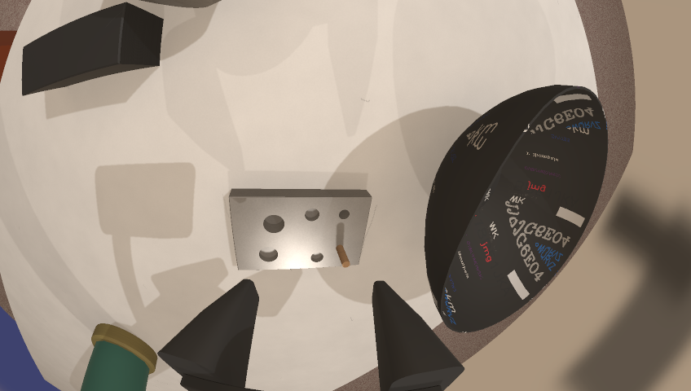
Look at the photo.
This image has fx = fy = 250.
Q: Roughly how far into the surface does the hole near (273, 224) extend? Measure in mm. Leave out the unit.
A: 10
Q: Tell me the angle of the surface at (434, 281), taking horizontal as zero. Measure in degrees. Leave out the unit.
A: 82
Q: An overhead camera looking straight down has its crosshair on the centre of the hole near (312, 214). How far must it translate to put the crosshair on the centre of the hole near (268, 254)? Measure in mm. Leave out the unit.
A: 41
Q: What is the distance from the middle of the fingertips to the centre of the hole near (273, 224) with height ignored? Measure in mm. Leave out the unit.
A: 22
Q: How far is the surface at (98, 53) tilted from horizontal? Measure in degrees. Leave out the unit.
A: 0
